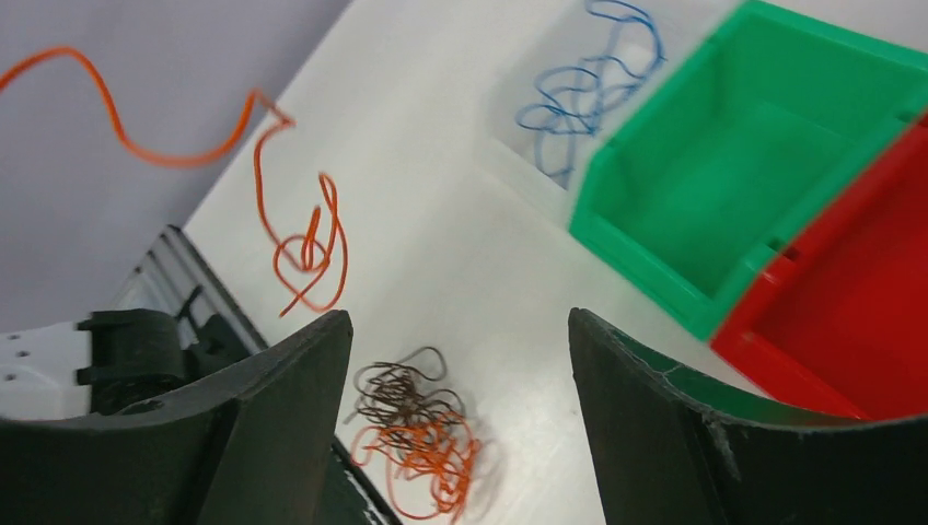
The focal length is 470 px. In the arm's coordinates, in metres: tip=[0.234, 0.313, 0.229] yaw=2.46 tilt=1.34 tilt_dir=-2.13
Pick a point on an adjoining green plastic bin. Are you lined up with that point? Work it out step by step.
Adjoining green plastic bin: at (784, 106)
Where the gripper would land if it went straight down: (600, 402)
Error right in the picture ~ 0.153 m
Error up in the picture ~ 0.190 m
Picture right, in the arm's axes = (cos(yaw), sin(yaw)) = (cos(2.46), sin(2.46)) = (-0.777, 0.630)
Picture up, in the arm's axes = (-sin(yaw), cos(yaw)) = (-0.630, -0.777)
Move = error right * picture right + error up * picture up = 0.153 * (-0.777, 0.630) + 0.190 * (-0.630, -0.777) = (-0.239, -0.051) m
New position = tip + move = (0.234, 0.313) + (-0.239, -0.051) = (-0.005, 0.262) m
Length of the move = sqrt((-0.239)**2 + (-0.051)**2) = 0.244 m
Lined up (within 0.02 m)? 0.244 >= 0.02, so no
